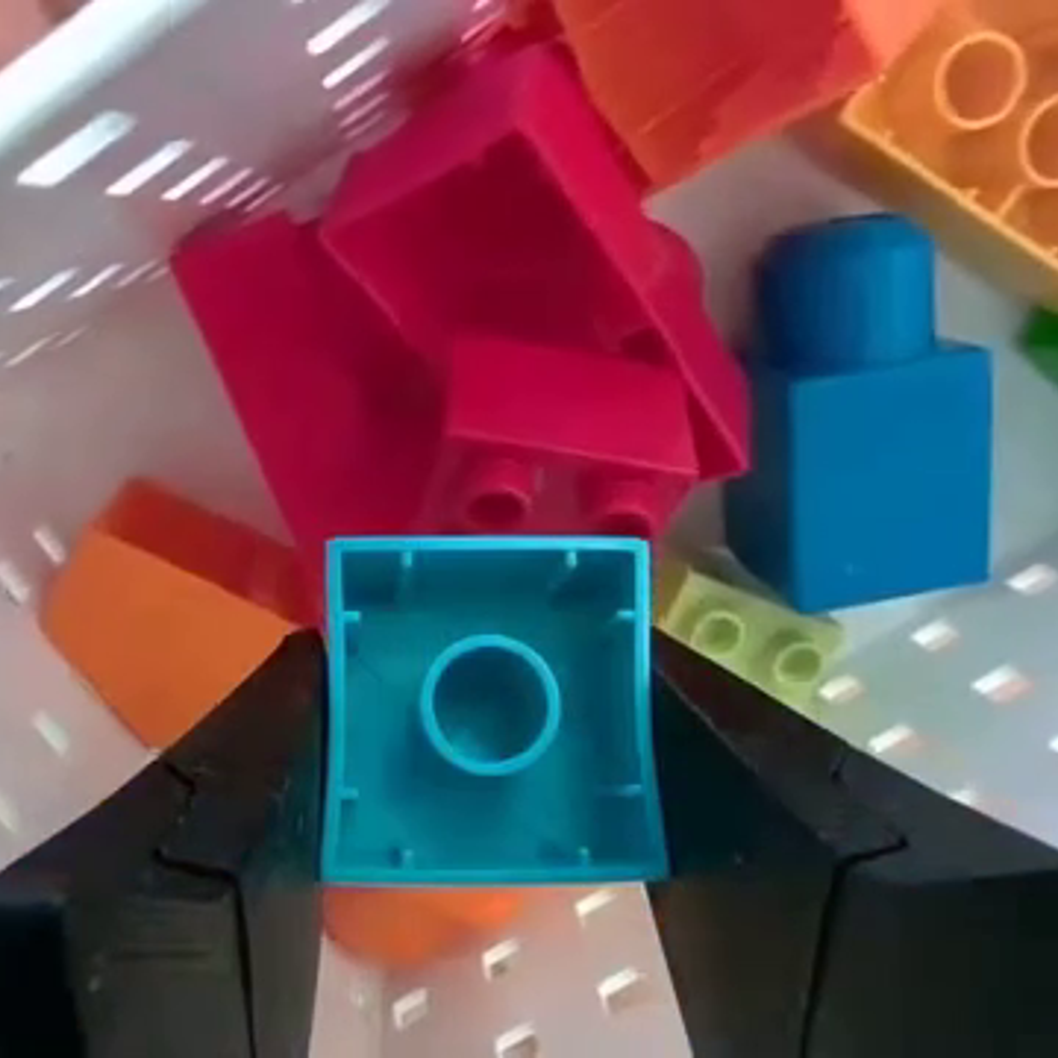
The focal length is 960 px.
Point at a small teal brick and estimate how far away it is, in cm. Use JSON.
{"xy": [489, 709], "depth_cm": 9.4}
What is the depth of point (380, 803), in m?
0.09
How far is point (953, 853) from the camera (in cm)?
6.0
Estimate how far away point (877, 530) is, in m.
0.15
